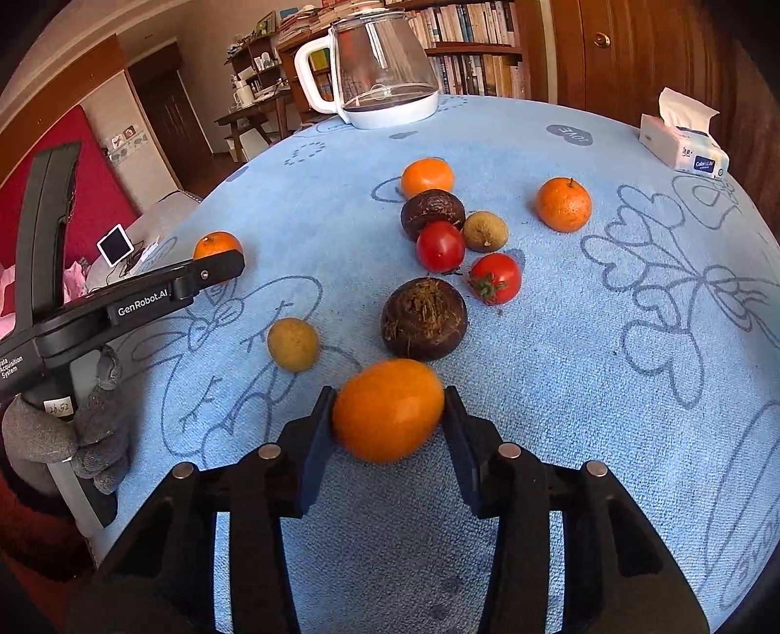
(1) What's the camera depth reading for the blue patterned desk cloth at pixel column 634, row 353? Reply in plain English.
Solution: I'd estimate 11.3 cm.
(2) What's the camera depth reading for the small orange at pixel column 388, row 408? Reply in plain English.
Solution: I'd estimate 10.0 cm.
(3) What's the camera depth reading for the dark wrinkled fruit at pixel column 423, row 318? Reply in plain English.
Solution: I'd estimate 13.0 cm.
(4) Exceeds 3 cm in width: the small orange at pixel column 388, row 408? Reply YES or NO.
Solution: YES
